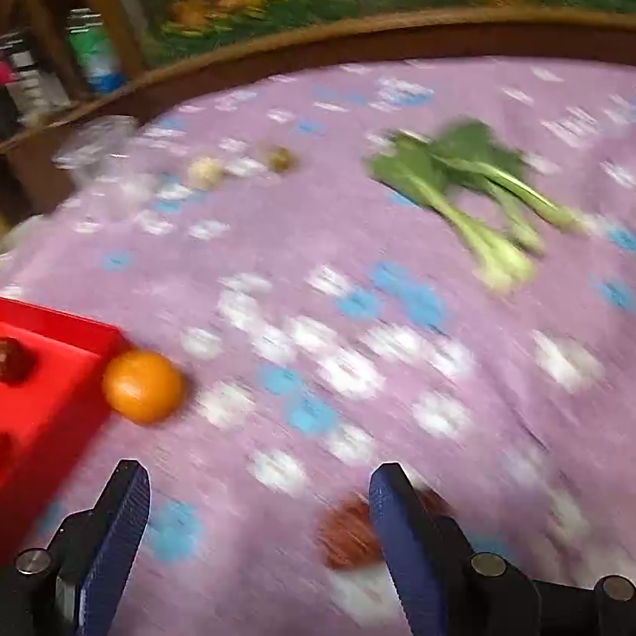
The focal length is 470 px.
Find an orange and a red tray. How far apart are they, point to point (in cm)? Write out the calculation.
Orange: at (142, 384), depth ≈ 21.7 cm
Red tray: at (49, 415), depth ≈ 20.9 cm
Gap across the image ≈ 4.8 cm
Depth gap = 21.7 - 20.9 = 0.8 cm
Straight-line distance = sqrt(gap across the image^2 + depth gap^2) = sqrt(4.8^2 + 0.8^2) = 4.9 cm
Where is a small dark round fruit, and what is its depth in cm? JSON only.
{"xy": [6, 360], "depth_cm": 27.2}
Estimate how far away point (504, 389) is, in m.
0.17
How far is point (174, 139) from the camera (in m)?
0.55
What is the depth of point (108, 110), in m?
1.35
